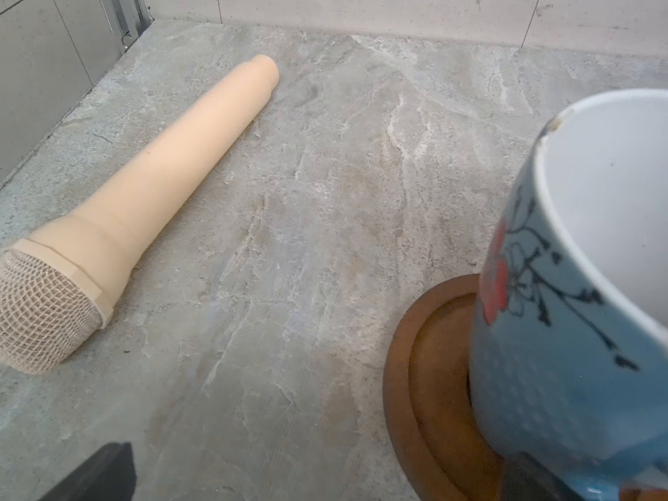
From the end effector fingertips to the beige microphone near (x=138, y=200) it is 5.9 inches.
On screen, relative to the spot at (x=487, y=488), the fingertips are higher.
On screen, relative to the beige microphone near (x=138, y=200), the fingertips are lower.
